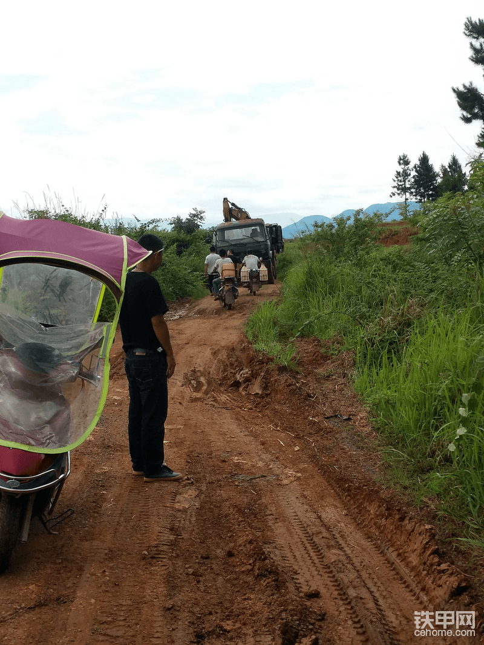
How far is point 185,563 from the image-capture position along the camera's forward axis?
324cm

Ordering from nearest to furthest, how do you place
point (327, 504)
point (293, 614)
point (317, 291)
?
1. point (293, 614)
2. point (327, 504)
3. point (317, 291)

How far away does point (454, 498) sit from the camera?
3703 millimetres

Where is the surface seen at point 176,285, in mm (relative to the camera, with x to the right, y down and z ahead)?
(-2099, -1191, 17188)

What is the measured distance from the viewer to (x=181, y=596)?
2875mm

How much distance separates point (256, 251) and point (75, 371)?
1606 centimetres

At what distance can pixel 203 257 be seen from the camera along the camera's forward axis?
910 inches

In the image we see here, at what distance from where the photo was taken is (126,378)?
820 centimetres

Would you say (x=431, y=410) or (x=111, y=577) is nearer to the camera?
(x=111, y=577)

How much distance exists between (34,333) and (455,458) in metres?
3.02

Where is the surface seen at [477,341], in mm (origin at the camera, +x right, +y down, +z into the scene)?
(2126, 170, 4816)

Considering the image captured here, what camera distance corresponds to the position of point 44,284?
359 centimetres

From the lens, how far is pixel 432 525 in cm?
352

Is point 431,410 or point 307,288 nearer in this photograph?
point 431,410

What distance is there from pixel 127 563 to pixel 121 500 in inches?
37.9

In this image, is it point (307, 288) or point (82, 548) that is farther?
point (307, 288)

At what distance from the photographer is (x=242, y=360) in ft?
28.1

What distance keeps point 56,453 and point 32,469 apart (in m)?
0.17

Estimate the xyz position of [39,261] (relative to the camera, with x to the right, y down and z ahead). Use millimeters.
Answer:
(-1170, -352, 3070)

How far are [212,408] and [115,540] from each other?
322cm

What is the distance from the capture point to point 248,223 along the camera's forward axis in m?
19.5

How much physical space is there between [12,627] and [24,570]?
0.56m

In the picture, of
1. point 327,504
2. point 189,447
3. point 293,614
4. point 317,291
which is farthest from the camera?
point 317,291
